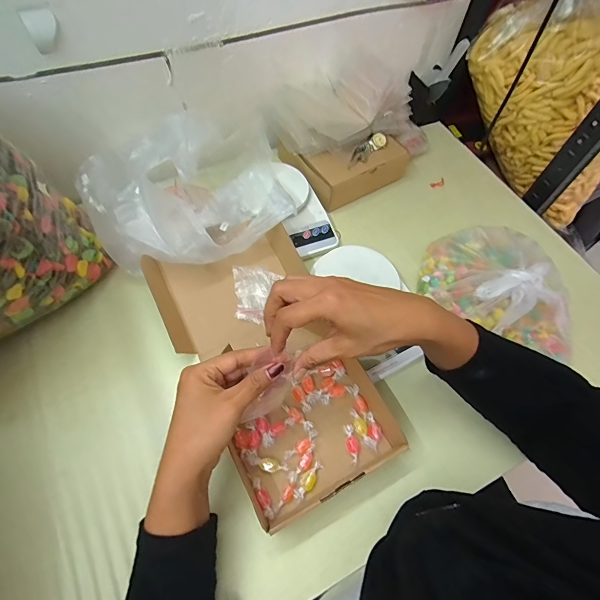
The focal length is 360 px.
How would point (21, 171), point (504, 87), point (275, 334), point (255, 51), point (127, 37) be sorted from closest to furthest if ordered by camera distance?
1. point (275, 334)
2. point (21, 171)
3. point (127, 37)
4. point (255, 51)
5. point (504, 87)

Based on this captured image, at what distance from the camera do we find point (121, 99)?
481mm

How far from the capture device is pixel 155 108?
1.654ft

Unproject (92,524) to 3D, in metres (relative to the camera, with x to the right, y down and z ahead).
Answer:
(-0.211, 0.229, 0.364)

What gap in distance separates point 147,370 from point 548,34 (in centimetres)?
73.6

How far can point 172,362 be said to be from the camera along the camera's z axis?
44.5 centimetres

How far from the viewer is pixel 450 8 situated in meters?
0.572

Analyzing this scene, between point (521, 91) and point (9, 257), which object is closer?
point (9, 257)

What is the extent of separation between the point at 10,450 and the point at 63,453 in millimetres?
53

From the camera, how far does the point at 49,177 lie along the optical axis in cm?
49.1

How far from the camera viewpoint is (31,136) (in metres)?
0.460

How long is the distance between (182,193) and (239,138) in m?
0.127

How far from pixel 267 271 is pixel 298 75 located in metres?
0.320

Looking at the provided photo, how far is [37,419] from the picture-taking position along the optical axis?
407mm

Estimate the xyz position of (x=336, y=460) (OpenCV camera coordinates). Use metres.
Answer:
(0.040, 0.176, 0.393)

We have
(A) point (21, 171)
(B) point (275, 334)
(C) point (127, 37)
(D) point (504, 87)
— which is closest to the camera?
(B) point (275, 334)

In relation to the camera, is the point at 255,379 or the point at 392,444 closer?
the point at 255,379

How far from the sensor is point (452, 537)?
0.888 feet

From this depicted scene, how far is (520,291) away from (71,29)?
1.981ft

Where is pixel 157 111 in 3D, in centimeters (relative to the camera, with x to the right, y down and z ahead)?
(-20.3, -26.8, 50.7)

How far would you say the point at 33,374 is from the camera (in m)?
0.432

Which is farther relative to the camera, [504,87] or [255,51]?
[504,87]

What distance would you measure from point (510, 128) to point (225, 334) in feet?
1.942
